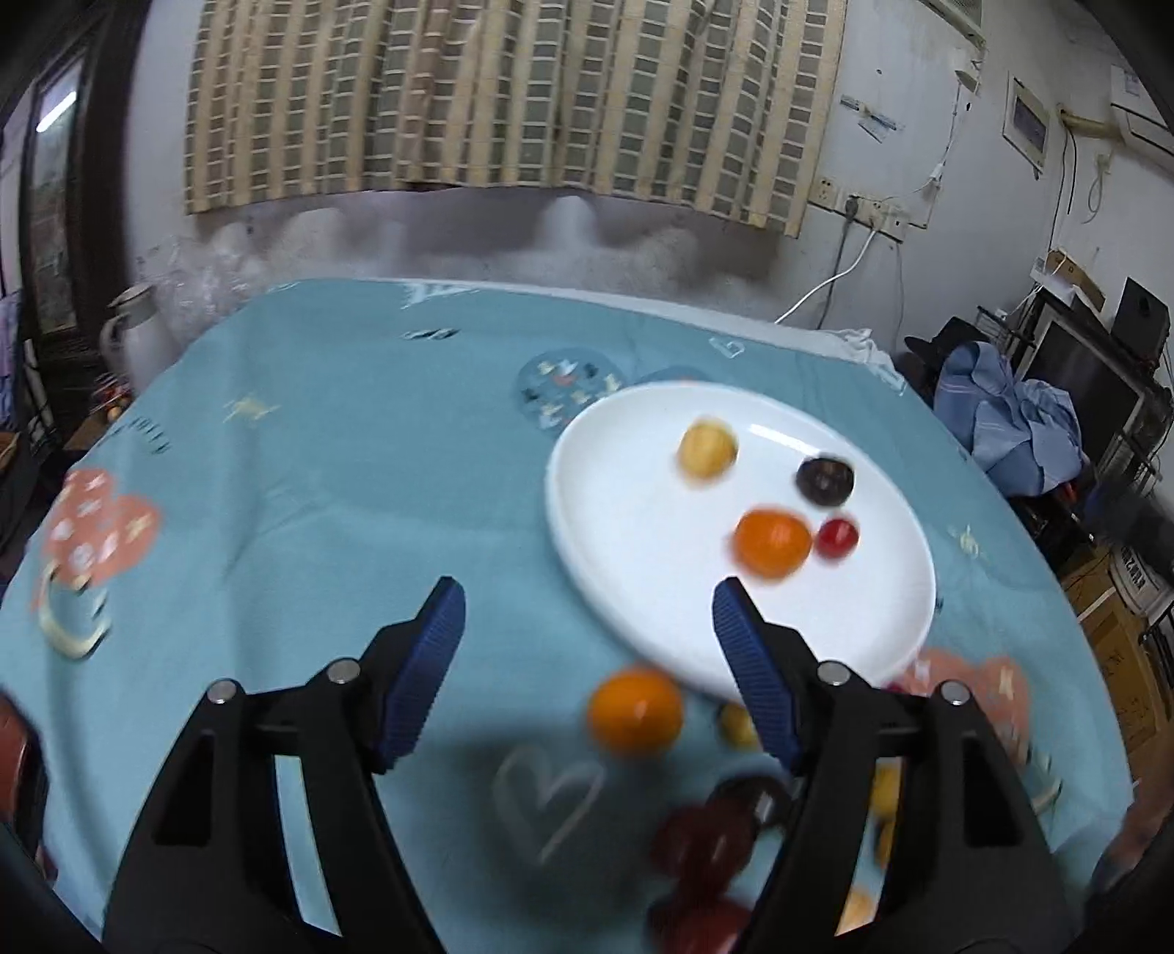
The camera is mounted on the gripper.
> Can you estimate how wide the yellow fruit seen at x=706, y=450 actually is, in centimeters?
Somewhere near 4.2 centimeters.
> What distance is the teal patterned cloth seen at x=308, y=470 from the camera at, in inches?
Maybe 9.9 inches.
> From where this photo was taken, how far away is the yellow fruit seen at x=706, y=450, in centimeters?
Approximately 28.6 centimeters.
